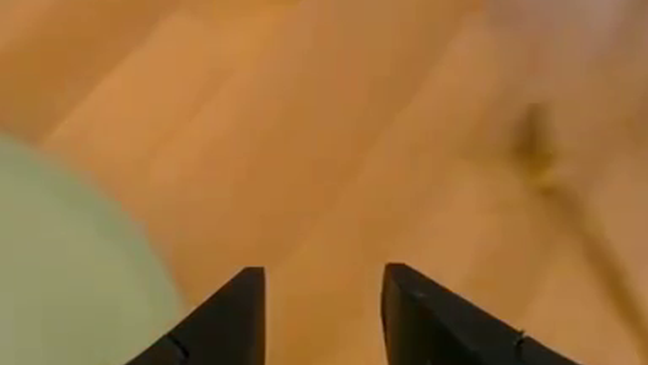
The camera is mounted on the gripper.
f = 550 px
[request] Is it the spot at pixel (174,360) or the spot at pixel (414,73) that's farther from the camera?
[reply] The spot at pixel (414,73)
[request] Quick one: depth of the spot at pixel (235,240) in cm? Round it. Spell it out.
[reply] Thirty centimetres
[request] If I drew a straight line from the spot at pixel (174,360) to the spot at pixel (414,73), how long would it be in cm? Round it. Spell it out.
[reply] Thirty-three centimetres
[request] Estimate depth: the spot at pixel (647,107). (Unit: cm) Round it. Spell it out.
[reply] Forty-six centimetres
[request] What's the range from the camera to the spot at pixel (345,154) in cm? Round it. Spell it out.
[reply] Thirty-four centimetres
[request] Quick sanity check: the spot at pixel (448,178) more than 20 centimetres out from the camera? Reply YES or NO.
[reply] YES
